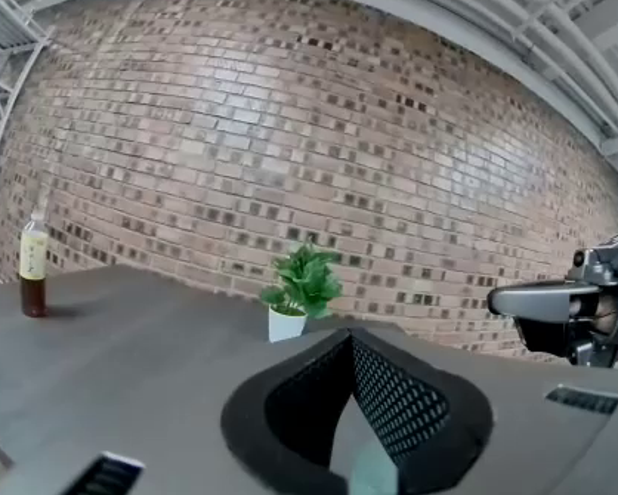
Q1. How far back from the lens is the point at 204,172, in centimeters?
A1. 84.9

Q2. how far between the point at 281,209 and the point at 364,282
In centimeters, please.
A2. 44.6

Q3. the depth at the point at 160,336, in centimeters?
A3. 49.4

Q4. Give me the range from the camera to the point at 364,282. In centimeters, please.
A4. 89.9

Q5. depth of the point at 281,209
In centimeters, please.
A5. 86.8

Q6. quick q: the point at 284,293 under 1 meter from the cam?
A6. Yes.

